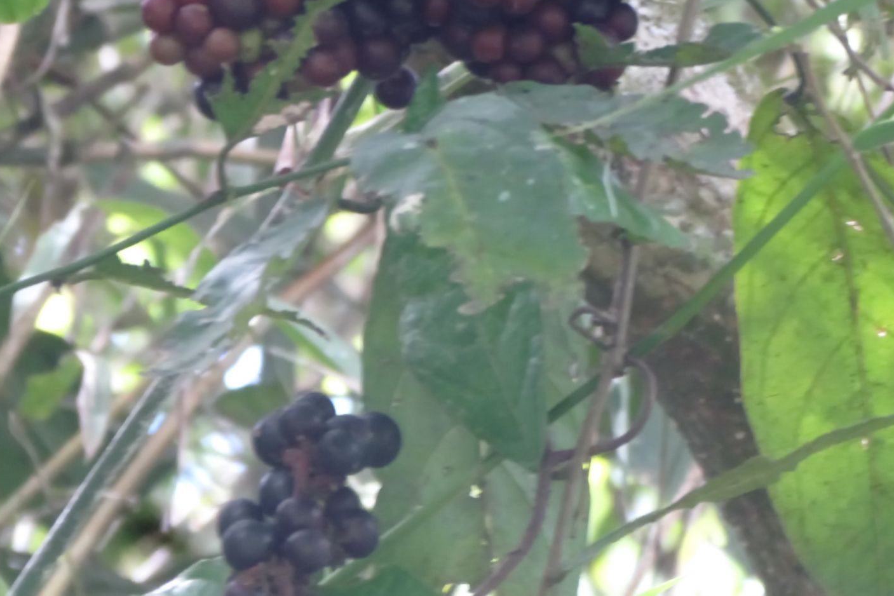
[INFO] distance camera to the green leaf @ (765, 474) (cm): 51
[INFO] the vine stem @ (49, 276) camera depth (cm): 50
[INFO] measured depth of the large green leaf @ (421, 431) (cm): 55
